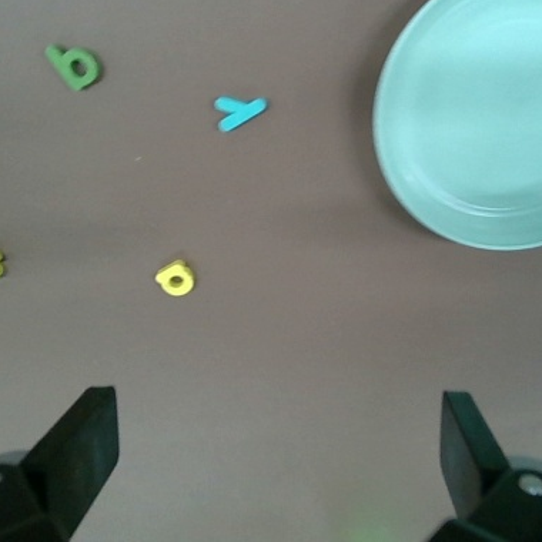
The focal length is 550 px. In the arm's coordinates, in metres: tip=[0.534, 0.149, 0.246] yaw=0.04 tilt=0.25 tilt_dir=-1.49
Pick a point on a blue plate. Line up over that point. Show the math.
Blue plate: pixel (527, 100)
Going straight down, the gripper lands at: (297, 161)
Error right in the picture ≈ 0.160 m
Error up in the picture ≈ 0.044 m
Picture right, in the arm's axes = (cos(yaw), sin(yaw)) = (cos(0.04), sin(0.04)) = (0.999, 0.040)
Picture up, in the arm's axes = (-sin(yaw), cos(yaw)) = (-0.040, 0.999)
Move = error right × picture right + error up × picture up = 0.160 × (0.999, 0.040) + 0.044 × (-0.040, 0.999) = (0.158, 0.050) m
New position = tip + move = (0.534, 0.149) + (0.158, 0.050) = (0.692, 0.199) m
Distance to move = √(0.158² + 0.050²) = 0.166 m
Lined up to begin with (within 0.02 m)? 0.166 ≥ 0.02, so no
